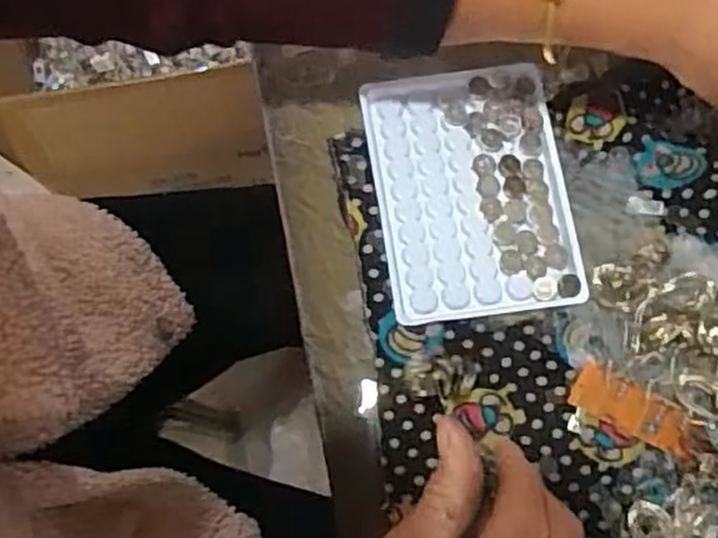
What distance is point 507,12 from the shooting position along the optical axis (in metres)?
0.312

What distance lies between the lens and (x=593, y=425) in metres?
0.349

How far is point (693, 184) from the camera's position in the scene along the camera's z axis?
36.8cm

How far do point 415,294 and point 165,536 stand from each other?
0.802 ft

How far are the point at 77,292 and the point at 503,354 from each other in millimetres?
289

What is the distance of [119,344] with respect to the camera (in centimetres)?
48.6

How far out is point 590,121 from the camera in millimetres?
383

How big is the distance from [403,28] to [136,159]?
651 mm

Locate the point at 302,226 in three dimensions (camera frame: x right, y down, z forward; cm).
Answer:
(-2.9, -2.2, 38.0)

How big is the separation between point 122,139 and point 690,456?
735 millimetres

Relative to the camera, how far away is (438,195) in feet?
1.233

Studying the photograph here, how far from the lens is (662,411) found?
1.119ft

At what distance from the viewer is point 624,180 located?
14.99 inches

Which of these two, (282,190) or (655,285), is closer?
(655,285)

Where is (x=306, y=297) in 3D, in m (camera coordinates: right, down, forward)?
(-0.026, 0.014, 0.368)

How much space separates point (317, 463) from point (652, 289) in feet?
1.774

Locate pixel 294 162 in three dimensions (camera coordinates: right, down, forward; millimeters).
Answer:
(-34, -55, 388)

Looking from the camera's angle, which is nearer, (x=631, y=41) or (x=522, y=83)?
(x=631, y=41)

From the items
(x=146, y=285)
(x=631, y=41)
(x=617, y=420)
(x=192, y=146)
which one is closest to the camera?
(x=631, y=41)

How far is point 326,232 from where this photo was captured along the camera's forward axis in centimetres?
37.5

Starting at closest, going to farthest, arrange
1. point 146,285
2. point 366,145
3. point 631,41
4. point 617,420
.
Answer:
point 631,41 → point 617,420 → point 366,145 → point 146,285

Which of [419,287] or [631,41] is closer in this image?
[631,41]

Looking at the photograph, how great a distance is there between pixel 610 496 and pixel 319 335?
0.154 metres
